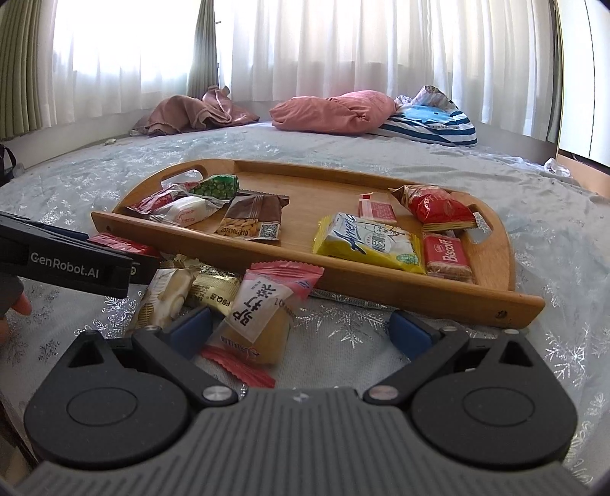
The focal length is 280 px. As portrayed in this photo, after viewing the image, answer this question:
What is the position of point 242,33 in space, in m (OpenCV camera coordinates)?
(-0.395, -1.395, 1.494)

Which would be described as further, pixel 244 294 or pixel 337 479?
pixel 244 294

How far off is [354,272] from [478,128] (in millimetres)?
1673

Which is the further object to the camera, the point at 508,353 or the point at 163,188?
the point at 163,188

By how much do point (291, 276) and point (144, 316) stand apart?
0.265 feet

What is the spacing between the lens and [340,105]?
1064 mm

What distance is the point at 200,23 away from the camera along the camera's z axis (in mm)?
1366

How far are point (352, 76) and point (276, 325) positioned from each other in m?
1.728

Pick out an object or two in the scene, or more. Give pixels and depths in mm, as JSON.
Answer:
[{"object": "Biscoff packet", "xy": [446, 253], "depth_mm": 201}, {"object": "tray", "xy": [381, 280], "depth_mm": 155}, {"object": "yellow packet", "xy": [370, 244], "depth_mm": 191}, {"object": "pink packet", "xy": [266, 305], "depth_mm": 131}]

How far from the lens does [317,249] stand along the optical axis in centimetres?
18.3

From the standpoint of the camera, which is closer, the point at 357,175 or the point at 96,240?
the point at 96,240

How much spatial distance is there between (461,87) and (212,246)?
66.99 inches

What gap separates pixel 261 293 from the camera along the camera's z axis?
0.135 metres

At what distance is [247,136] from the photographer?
90.7 centimetres

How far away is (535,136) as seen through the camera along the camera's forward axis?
1.180m

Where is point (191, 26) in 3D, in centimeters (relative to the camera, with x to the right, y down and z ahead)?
(-74.6, -145.5, 140.1)

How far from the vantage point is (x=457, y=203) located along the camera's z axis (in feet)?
0.808

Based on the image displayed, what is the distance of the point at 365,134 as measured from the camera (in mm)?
1174
